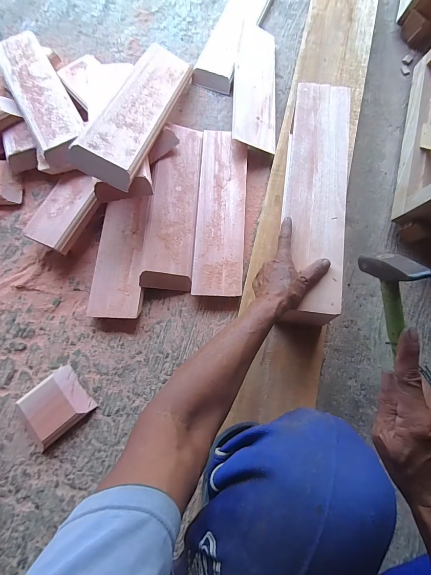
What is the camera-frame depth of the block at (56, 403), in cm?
60.2
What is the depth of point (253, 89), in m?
0.762
